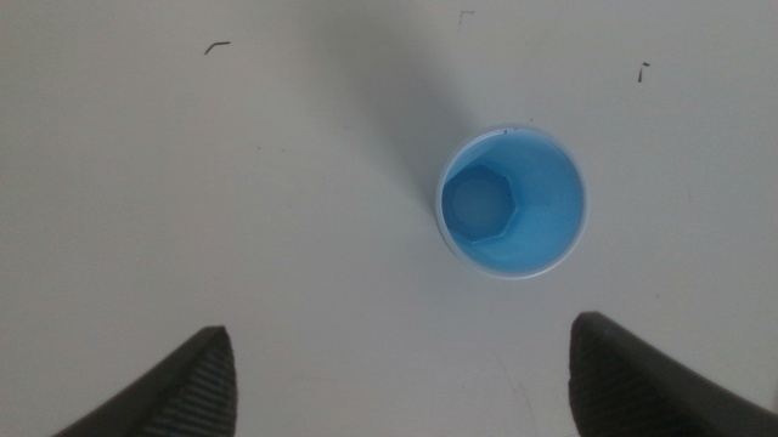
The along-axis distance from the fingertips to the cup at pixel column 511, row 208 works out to 20cm.
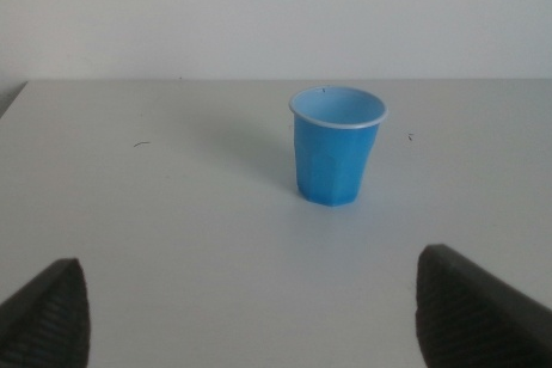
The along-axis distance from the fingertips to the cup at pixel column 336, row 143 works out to 25cm.
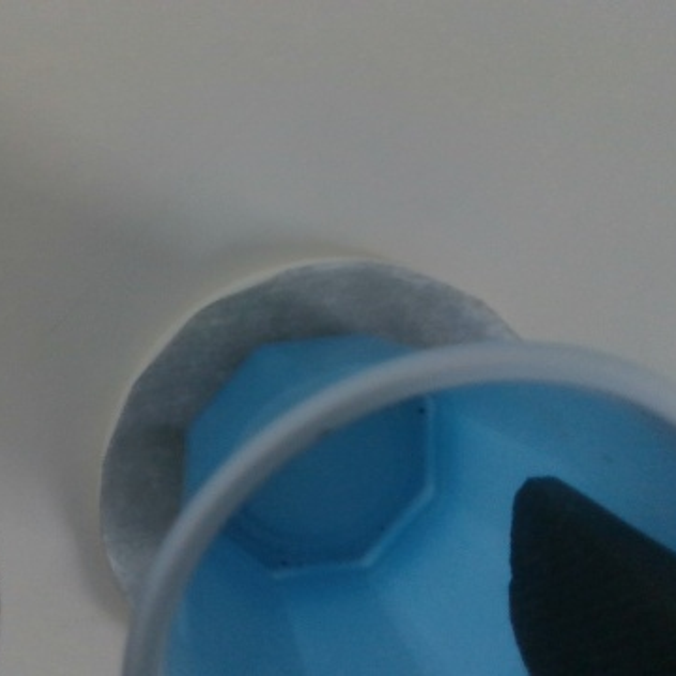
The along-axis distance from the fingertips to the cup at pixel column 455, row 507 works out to 4cm.
